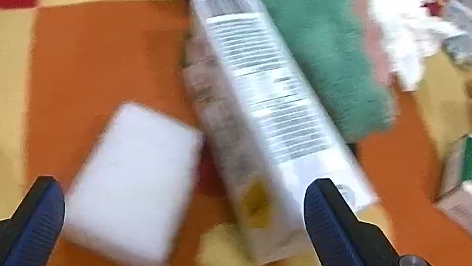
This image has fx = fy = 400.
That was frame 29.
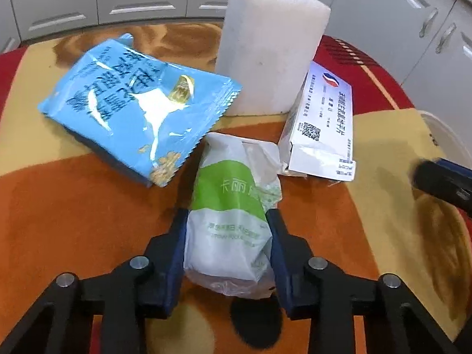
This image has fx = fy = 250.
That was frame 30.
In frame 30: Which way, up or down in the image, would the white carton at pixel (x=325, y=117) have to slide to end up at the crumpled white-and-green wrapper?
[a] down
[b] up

a

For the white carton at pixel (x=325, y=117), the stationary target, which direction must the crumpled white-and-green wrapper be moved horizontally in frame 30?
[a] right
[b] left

a

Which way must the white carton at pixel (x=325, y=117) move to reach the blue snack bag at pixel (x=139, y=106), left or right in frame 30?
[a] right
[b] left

b

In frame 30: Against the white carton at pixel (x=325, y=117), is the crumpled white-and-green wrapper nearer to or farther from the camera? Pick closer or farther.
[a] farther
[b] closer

b

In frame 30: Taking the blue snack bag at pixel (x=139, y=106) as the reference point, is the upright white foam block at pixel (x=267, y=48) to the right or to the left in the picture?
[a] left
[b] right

b

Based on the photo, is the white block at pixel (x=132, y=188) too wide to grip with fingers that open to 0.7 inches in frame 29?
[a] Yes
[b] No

a

